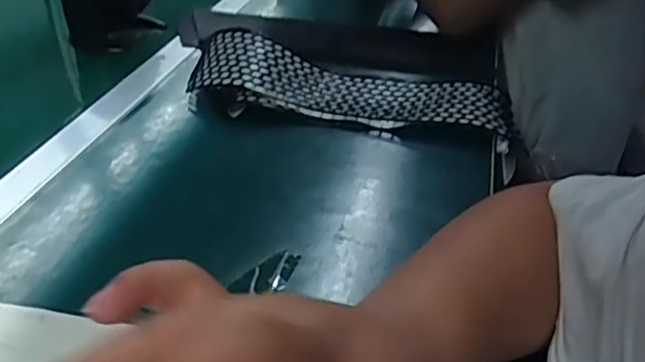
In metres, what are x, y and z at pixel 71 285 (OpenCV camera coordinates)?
(-0.163, 0.068, 0.406)

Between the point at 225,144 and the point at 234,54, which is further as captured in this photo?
the point at 234,54

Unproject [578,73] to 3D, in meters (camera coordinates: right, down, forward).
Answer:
(0.363, -0.152, 0.886)

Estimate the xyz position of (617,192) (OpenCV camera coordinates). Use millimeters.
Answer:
(148, 6, 315)

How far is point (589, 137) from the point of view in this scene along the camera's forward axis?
937mm

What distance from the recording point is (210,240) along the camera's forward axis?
17.98 inches

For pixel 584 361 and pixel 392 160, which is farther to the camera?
pixel 392 160

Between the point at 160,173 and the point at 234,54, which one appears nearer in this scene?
the point at 160,173

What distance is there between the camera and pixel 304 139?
0.577 metres

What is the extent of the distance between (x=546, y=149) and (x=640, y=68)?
0.735 feet

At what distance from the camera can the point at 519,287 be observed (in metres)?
0.307

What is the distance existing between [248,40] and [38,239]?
31.2 centimetres

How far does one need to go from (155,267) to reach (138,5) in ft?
2.243

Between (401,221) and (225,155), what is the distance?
17.1cm

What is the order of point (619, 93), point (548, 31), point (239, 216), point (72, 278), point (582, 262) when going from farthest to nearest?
point (619, 93) → point (548, 31) → point (239, 216) → point (72, 278) → point (582, 262)

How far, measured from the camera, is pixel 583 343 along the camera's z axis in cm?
30.2

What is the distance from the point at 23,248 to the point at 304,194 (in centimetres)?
20.8

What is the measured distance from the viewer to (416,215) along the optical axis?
0.481 metres

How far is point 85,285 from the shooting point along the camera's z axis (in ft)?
1.344

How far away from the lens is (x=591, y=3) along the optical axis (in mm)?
801

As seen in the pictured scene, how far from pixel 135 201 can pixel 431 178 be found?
240mm

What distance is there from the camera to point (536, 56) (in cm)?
82.7

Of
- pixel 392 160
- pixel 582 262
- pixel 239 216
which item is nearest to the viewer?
pixel 582 262
